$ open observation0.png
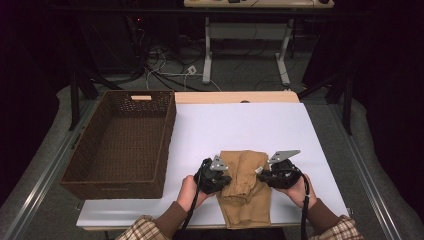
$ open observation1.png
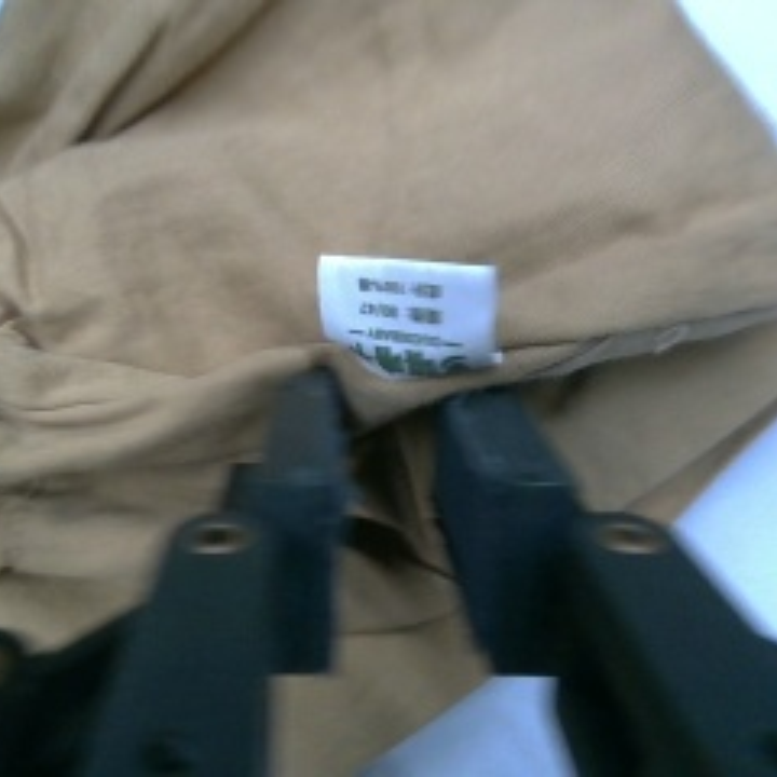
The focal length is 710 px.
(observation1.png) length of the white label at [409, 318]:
2.3 cm
